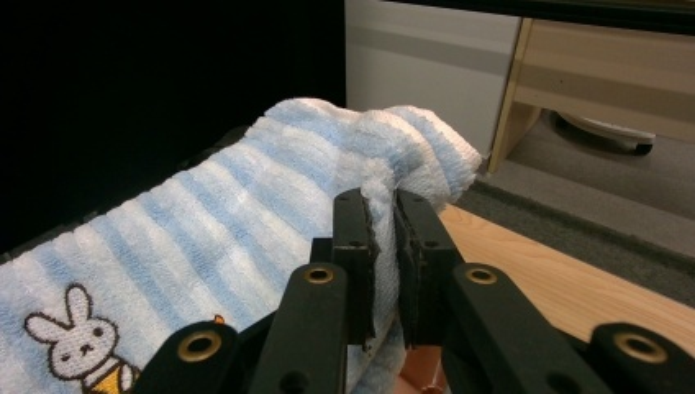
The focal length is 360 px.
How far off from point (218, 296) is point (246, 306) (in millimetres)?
10

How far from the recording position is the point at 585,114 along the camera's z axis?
1.137 m

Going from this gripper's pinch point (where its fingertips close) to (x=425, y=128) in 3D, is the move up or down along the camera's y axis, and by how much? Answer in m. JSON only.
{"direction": "up", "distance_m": 0.032}

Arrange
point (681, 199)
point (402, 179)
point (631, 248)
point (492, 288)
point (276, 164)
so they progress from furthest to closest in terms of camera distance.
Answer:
point (681, 199) → point (631, 248) → point (276, 164) → point (402, 179) → point (492, 288)

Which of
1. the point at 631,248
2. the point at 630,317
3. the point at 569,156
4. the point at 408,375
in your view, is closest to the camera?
the point at 408,375

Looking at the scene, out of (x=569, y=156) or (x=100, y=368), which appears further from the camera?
(x=569, y=156)

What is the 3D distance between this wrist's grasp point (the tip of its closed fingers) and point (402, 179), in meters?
0.021

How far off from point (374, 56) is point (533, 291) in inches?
50.39

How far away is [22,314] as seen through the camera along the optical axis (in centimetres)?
9.1

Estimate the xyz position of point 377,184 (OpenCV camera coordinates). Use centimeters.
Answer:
(1.0, -0.4, 11.4)

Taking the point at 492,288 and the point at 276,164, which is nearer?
the point at 492,288

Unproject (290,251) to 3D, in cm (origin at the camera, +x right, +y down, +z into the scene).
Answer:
(-1.8, 1.8, 11.8)

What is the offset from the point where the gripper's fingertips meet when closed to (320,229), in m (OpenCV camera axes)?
(-0.018, 0.004, 0.009)

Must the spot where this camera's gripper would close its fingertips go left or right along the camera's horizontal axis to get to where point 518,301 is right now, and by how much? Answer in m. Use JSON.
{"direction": "right", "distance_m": 0.021}

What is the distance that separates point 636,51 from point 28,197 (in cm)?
186.2

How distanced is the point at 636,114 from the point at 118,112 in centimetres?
164.9

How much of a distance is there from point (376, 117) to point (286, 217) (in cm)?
5.4

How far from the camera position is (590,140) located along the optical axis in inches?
62.44

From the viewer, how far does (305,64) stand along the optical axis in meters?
1.348

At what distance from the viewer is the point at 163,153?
4.614ft

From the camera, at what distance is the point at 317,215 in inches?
4.98

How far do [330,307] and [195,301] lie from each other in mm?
64

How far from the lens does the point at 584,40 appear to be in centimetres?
103.3

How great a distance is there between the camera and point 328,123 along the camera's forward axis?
169 millimetres

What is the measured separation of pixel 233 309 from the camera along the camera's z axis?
105mm

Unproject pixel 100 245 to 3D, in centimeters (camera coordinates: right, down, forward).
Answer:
(-7.6, 1.5, 10.9)

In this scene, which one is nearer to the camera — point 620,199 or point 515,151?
point 620,199
